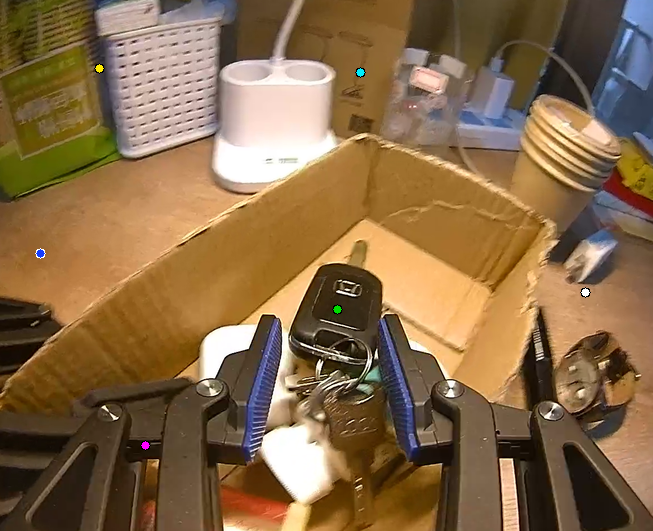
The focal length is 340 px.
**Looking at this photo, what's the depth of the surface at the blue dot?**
187 mm

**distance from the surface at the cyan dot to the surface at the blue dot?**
300 mm

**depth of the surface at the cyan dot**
262 mm

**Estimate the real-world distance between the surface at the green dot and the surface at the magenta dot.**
92 mm

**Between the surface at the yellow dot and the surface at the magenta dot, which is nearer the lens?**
the surface at the magenta dot

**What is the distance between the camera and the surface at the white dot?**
223 mm

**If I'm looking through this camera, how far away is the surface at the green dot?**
140 mm

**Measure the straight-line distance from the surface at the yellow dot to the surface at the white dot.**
441 mm

